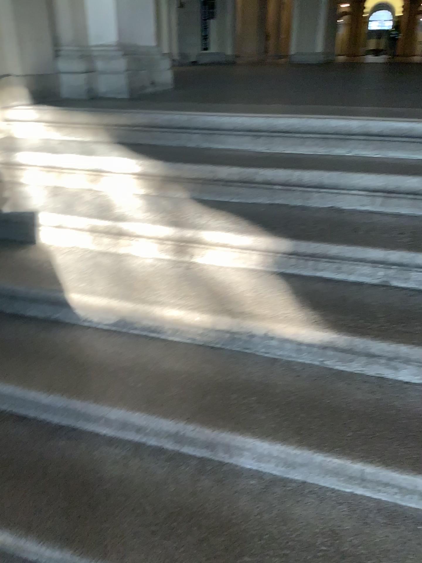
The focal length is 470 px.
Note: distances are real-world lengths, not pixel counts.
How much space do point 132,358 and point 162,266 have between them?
372mm

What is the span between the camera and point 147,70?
2818 millimetres

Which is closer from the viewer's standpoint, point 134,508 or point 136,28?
point 134,508

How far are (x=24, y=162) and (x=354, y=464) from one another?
1.84 metres

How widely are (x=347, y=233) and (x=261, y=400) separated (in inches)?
24.8

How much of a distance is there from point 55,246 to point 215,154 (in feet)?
2.42

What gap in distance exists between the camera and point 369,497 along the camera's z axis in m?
1.13

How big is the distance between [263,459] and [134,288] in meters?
0.66

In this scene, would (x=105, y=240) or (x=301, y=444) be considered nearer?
(x=301, y=444)

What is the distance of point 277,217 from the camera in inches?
64.6

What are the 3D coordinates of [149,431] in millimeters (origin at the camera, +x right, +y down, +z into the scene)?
(-163, 417, 1257)

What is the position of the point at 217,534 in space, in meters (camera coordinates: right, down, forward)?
(0.02, 0.58, 1.05)

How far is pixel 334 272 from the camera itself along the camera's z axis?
156cm

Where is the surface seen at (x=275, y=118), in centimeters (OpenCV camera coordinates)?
(28, -67, 201)

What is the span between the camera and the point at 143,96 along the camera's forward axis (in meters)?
2.83

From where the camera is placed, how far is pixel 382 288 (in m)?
1.48

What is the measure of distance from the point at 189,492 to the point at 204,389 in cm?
26

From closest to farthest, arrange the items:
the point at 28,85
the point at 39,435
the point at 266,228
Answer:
the point at 39,435
the point at 266,228
the point at 28,85

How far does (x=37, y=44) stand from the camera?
242 centimetres

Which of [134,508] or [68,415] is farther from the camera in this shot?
[68,415]

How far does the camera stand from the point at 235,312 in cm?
138

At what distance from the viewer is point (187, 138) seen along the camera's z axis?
7.04ft

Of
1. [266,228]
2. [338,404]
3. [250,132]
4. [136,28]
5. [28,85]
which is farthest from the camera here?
[136,28]
